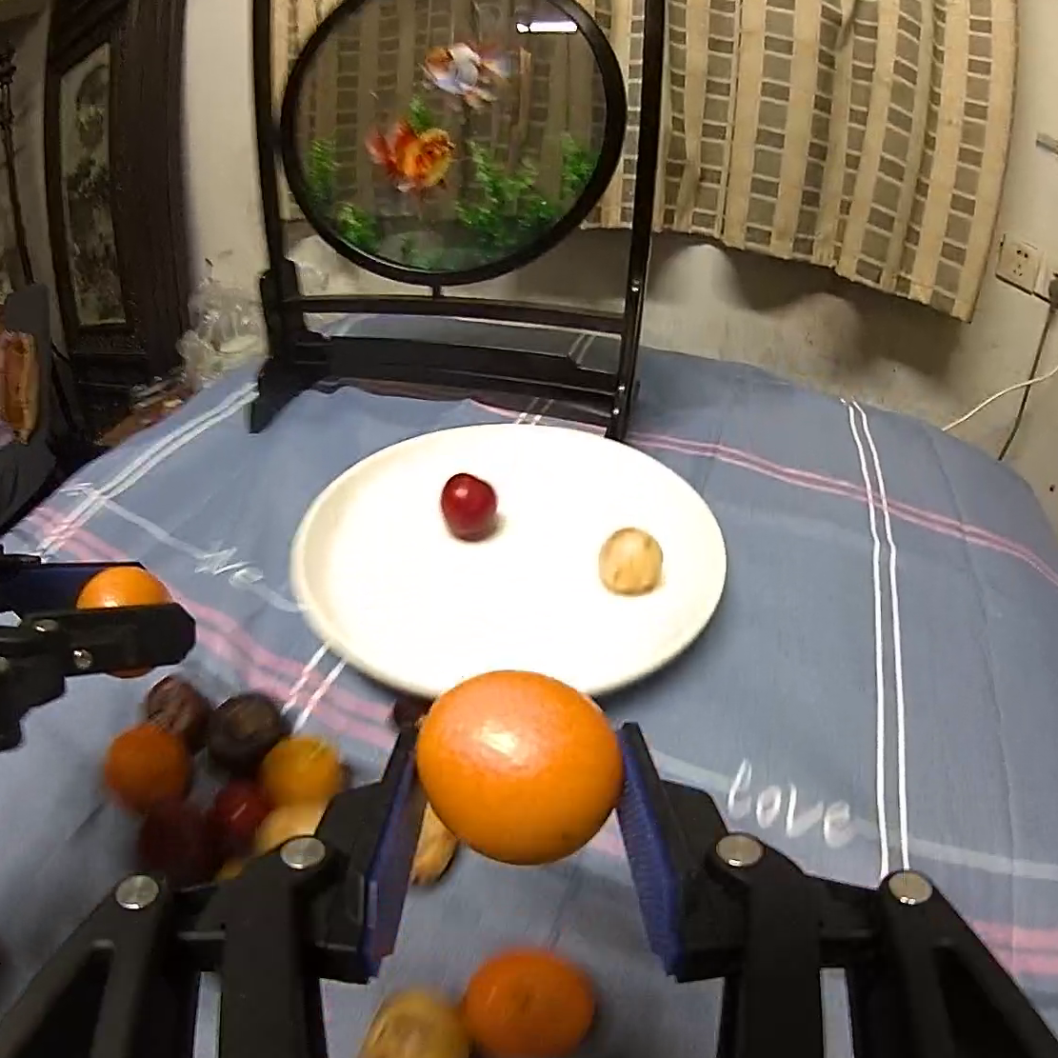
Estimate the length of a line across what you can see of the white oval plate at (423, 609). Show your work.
Physical size ≈ 25.5 cm
Edge pixels: (290, 561), (725, 558)
Apparent size = √((725 − 290)² + (561 − 558)²) = 435 px
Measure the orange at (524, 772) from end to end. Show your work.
Physical size ≈ 3.7 cm
Edge pixels: (467, 681), (573, 850)
Apparent size = √((573 − 467)² + (850 − 681)²) = 199 px
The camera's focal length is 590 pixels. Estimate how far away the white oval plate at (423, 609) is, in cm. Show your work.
Distance = focal length × physical size ÷ apparent size = 590 × 25.5 ÷ 435 = 34.6 cm
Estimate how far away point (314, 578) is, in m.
0.33
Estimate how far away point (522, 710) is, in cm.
10.2
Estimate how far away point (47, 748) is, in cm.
25.2
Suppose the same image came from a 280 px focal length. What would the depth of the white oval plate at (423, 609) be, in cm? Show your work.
Distance = focal length × physical size ÷ apparent size = 280 × 25.5 ÷ 435 = 16.4 cm
